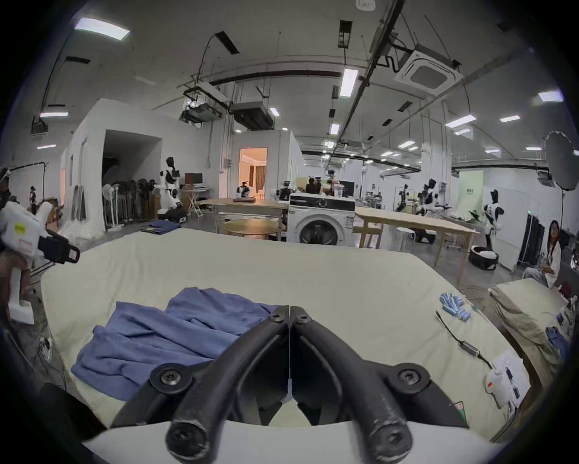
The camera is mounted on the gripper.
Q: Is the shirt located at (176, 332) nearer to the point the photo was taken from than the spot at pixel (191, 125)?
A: Yes.
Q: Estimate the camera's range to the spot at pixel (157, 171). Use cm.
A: 381.9 centimetres.
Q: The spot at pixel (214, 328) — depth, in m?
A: 0.338 metres.
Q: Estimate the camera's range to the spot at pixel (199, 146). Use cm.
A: 517.7 centimetres.
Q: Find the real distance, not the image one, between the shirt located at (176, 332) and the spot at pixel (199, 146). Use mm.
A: 6649 millimetres.
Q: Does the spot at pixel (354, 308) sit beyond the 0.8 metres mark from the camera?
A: No.
